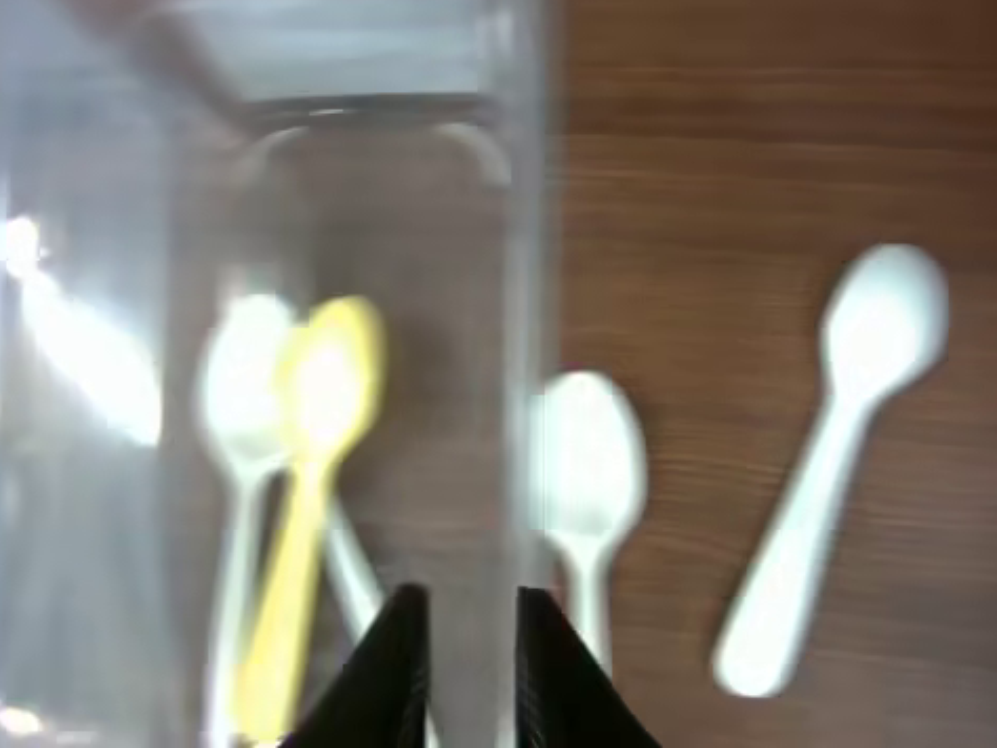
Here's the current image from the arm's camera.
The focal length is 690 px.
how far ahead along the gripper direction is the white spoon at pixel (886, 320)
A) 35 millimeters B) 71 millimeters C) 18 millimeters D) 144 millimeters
D
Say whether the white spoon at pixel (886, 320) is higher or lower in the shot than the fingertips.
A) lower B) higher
B
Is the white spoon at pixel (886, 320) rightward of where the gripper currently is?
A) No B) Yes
B
